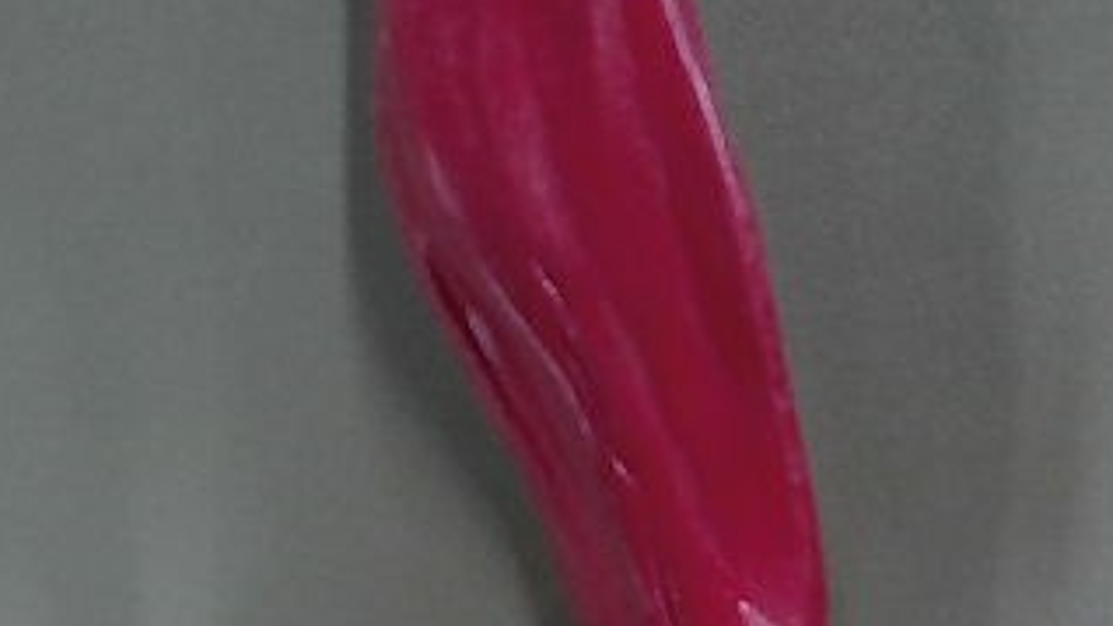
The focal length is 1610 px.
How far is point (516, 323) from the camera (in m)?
0.172
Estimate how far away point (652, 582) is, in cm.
17.8
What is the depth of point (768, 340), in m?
0.175
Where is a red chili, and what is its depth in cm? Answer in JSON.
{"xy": [551, 138], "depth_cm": 16.5}
